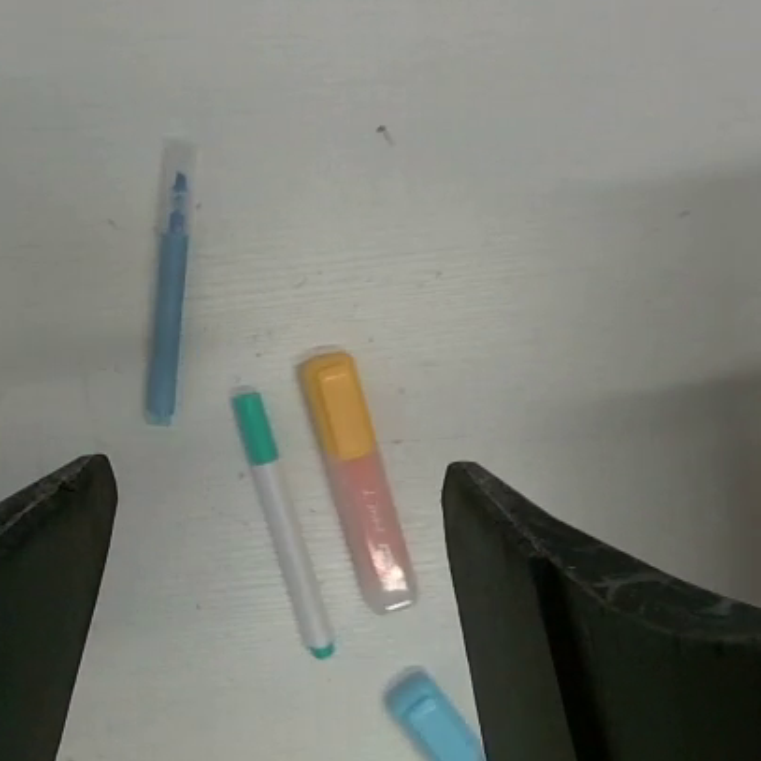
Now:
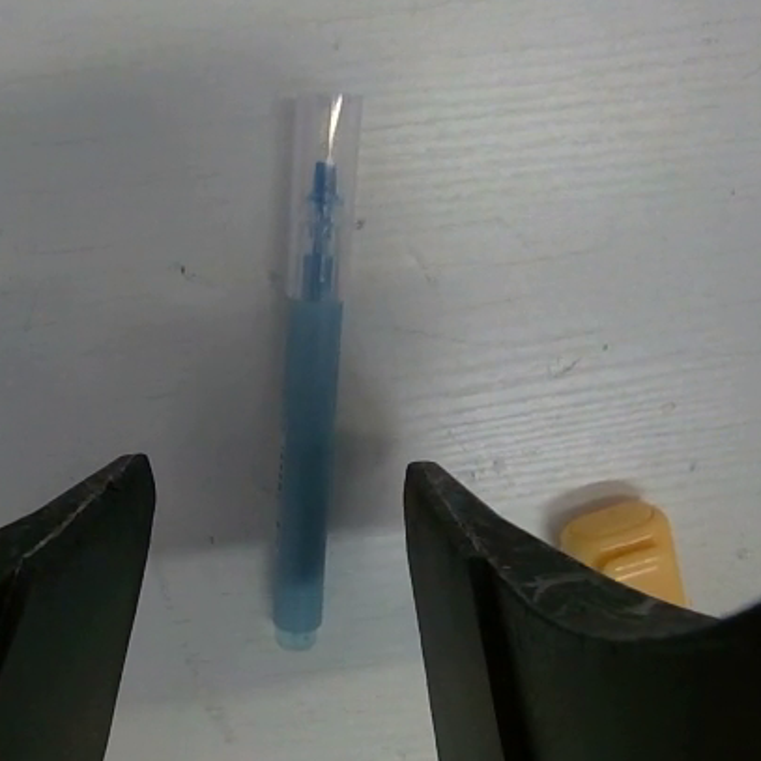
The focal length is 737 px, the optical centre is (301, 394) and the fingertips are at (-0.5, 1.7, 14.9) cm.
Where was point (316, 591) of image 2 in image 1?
[172, 389]
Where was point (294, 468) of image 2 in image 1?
[162, 318]
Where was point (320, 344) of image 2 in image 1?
[177, 254]
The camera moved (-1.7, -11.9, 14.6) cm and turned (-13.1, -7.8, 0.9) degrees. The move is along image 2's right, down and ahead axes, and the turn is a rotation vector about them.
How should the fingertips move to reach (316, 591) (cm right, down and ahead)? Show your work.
Same point in image 1: (172, 389)
Lens distortion: small
With the camera's turn undone = (172, 389) rotated by (13.1, 7.8, -0.9) degrees = (270, 220)
Disparity in y = 220 - 591 = -371 px
Pixels from centre = 220 - 394 = -174 px
Depth = (focal length · move down - pixels from centre · move ahead) / disparity = (737 · (-11.9) - (-174) · 14.6) / (-371) = (-8770.3 - (-2540.4)) / (-371) = -6229.9 / (-371) = 16.8 cm
Right of the camera = (x - centre x) · depth / focal length = (316 - 301) · 16.8 / 737 = 0.3 cm
Down from the camera = (y - centre y) · depth / focal length = (591 - 394) · 16.8 / 737 = 4.5 cm
From the fingertips = (right, down, depth) - fingertips = (0.3, 4.5, 16.8) - (-0.5, 1.7, 14.9) = (0.8, 2.8, 1.9) cm
Between the fingers? no
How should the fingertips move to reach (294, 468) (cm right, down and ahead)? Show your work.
Same point in image 1: (162, 318)
Lens distortion: small
With the camera's turn undone = (162, 318) rotated by (13.1, 7.8, -0.9) degrees = (257, 145)
Disparity in y = 145 - 468 = -323 px
Pixels from centre = 145 - 394 = -249 px
Depth = (focal length · move down - pixels from centre · move ahead) / disparity = (737 · (-11.9) - (-249) · 14.6) / (-323) = (-8770.3 - (-3635.4)) / (-323) = -5134.9 / (-323) = 15.9 cm
Right of the camera = (x - centre x) · depth / focal length = (294 - 301) · 15.9 / 737 = -0.2 cm
Down from the camera = (y - centre y) · depth / focal length = (468 - 394) · 15.9 / 737 = 1.6 cm
From the fingertips = (right, down, depth) - fingertips = (-0.2, 1.6, 15.9) - (-0.5, 1.7, 14.9) = (0.3, -0.1, 1.0) cm
Between the fingers? maybe
